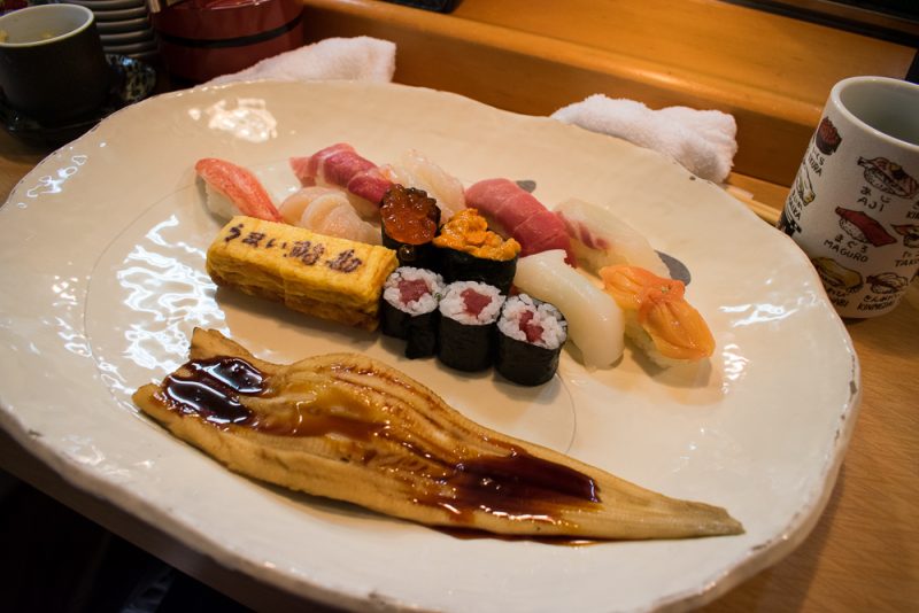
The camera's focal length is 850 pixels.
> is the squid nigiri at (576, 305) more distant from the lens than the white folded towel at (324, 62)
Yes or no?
no
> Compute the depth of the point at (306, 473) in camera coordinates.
around 28.3 centimeters
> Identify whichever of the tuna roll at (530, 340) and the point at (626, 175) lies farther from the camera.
the point at (626, 175)
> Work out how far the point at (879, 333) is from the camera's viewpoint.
around 36.0 centimeters
